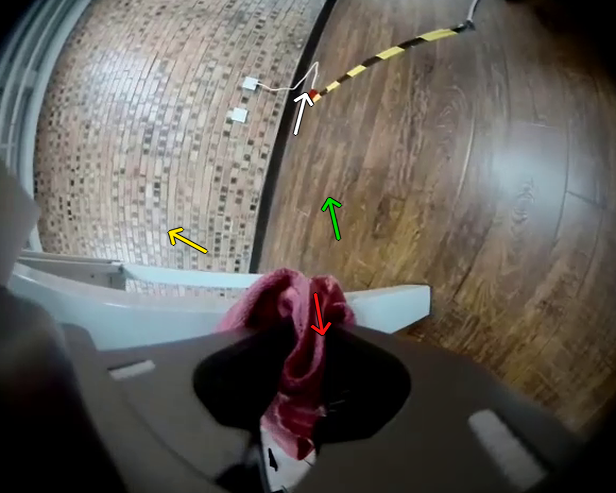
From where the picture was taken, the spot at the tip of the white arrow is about 0.87 m away.
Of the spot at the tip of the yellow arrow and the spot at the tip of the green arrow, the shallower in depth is the spot at the tip of the green arrow.
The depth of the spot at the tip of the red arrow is 0.10 m.
